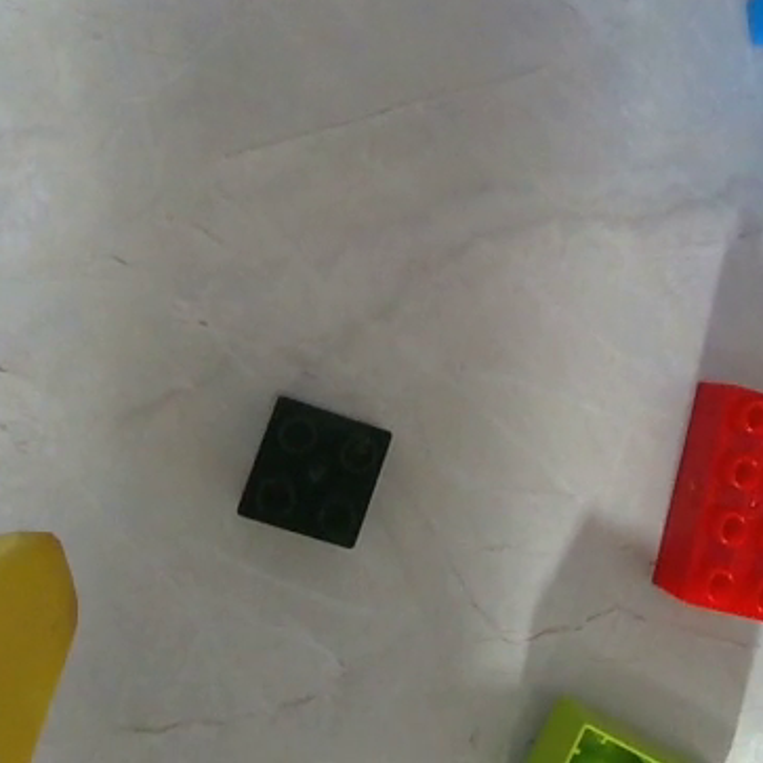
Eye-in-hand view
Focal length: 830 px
[request] To reach the red lego @ column 736, row 503, which way would the black lego @ column 316, row 473 need to slide across the image, right or left?
[reply] Right
[request] Is the black lego @ column 316, row 473 broader than 0.02 m? True or false?
[reply] True
